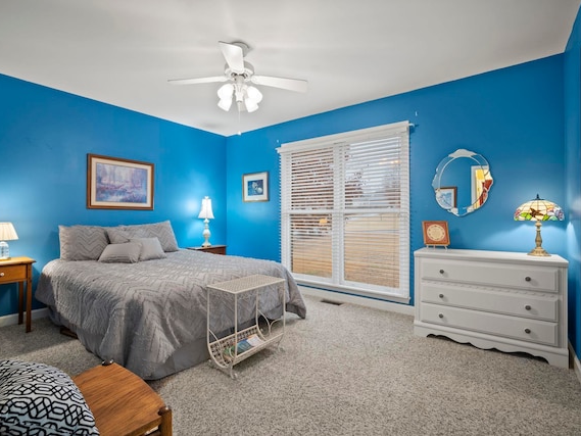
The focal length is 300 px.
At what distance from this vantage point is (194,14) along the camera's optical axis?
215 cm

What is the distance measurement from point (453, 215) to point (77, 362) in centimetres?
361

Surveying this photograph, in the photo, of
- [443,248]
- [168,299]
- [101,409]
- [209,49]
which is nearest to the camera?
[101,409]

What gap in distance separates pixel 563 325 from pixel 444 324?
2.70 feet

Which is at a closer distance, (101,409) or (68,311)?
(101,409)

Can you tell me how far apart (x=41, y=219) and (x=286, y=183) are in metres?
2.96

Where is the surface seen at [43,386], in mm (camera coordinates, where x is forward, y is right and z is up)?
(886, -709, -484)

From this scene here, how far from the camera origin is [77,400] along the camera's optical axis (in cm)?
91

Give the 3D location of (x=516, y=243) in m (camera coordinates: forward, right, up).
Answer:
(2.78, 2.11, -0.24)

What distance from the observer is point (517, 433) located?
5.08 feet

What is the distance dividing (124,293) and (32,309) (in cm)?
209

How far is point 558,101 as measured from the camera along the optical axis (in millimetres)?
2602

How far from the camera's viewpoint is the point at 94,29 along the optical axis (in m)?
2.32

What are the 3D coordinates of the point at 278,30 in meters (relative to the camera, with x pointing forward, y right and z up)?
(2.31, -0.09, 1.43)

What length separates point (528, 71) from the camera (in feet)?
8.95

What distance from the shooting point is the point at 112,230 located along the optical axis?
3.59m

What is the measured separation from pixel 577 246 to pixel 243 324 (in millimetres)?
2680

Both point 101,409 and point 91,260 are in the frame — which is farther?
point 91,260

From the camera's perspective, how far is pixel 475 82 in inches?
118

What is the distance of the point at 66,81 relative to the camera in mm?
3218

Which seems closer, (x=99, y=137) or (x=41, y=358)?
(x=41, y=358)

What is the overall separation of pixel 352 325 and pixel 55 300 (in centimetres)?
286

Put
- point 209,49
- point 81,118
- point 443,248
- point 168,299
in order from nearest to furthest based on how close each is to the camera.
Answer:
point 168,299 → point 209,49 → point 443,248 → point 81,118
